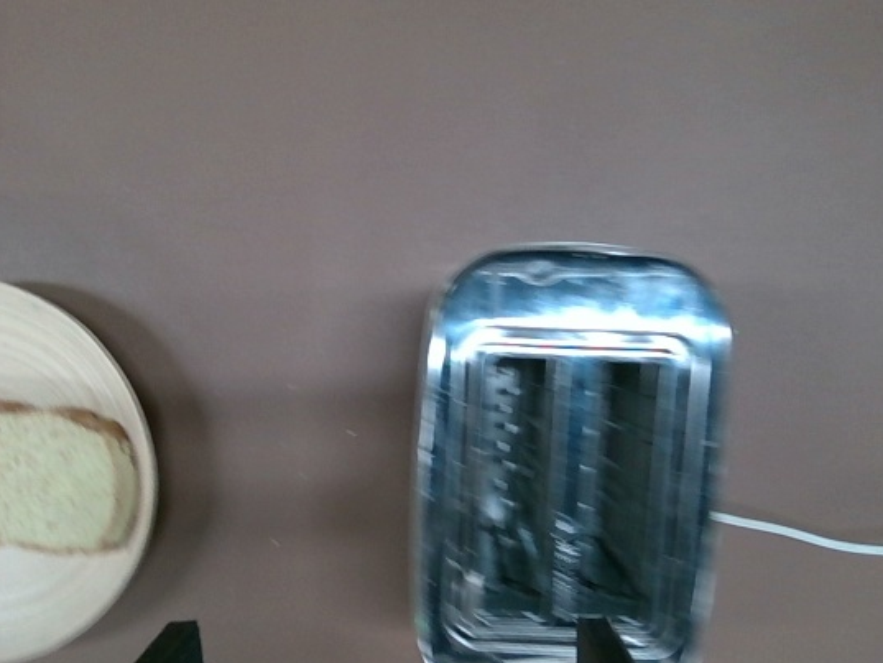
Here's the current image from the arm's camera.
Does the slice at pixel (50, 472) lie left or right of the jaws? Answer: Left
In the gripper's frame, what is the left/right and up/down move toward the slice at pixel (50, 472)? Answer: 28.2 cm to the left and 3.7 cm down
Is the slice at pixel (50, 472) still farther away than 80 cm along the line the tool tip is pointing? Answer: No
